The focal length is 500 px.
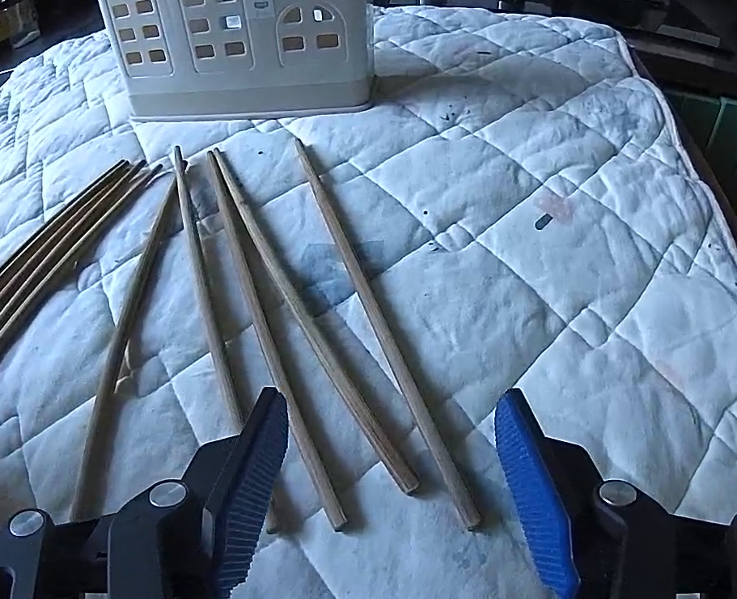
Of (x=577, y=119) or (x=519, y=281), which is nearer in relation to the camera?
(x=519, y=281)

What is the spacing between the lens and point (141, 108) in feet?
1.098

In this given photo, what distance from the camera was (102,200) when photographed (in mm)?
268

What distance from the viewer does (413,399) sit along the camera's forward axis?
0.598 feet

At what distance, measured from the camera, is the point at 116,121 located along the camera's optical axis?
34.6cm

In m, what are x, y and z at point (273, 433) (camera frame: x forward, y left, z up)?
(0.103, 0.021, -0.029)

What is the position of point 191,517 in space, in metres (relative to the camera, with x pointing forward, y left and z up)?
(0.072, 0.029, -0.035)

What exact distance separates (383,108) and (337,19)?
0.236 ft

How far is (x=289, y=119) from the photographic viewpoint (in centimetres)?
32.2

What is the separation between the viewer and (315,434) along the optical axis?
0.583 feet

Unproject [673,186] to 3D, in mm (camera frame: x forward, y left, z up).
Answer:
(252, -182, 66)

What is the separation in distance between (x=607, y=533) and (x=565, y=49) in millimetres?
441

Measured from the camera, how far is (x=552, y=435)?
0.170 meters

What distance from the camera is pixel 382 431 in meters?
0.175

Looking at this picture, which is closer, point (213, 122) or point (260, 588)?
point (260, 588)

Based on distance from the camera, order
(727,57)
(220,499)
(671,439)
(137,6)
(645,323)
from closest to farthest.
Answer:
(220,499) → (671,439) → (645,323) → (137,6) → (727,57)

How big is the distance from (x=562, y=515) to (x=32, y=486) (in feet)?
0.644

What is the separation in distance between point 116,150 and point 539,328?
30.0 centimetres

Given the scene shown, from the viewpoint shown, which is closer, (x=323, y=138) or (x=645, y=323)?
(x=645, y=323)

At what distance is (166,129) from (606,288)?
1.005ft

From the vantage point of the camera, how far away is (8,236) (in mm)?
264

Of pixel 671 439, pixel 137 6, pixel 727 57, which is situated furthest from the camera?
pixel 727 57

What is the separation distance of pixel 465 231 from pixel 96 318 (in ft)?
0.613
